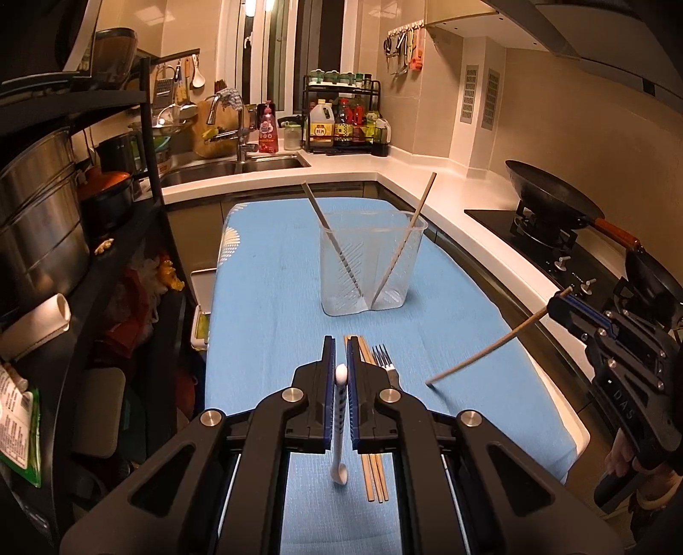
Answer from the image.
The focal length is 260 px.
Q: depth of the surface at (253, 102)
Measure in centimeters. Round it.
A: 116
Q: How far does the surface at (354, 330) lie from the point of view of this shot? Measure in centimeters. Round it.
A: 40
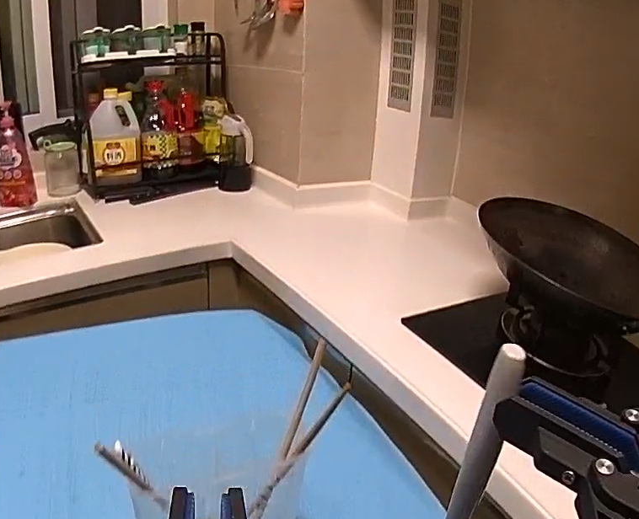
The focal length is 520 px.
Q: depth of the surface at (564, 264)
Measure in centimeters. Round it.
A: 86
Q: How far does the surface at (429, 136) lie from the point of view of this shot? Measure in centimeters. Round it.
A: 118
